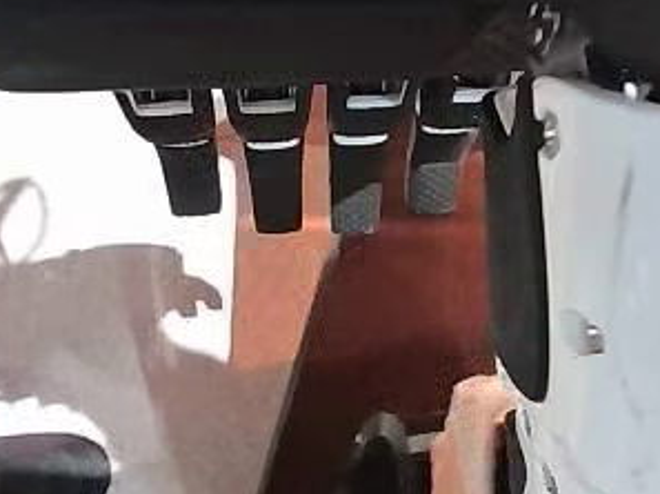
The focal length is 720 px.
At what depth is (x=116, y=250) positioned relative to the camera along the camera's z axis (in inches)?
20.65

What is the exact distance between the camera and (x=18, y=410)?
18.69 inches

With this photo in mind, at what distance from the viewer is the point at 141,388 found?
510mm

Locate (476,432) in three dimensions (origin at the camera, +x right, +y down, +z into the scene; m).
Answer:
(0.037, 0.047, 0.179)

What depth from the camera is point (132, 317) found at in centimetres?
51.9

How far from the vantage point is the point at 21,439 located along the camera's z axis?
0.451 metres

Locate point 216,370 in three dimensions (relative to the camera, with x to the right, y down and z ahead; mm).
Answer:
(-87, 95, 536)

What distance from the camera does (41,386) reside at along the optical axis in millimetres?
484

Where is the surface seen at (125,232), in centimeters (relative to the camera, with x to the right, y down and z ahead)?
(-15.4, -1.0, 53.0)

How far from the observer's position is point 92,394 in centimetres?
49.6

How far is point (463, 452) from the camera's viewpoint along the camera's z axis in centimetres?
18.0

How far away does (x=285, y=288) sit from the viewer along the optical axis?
57.3 cm
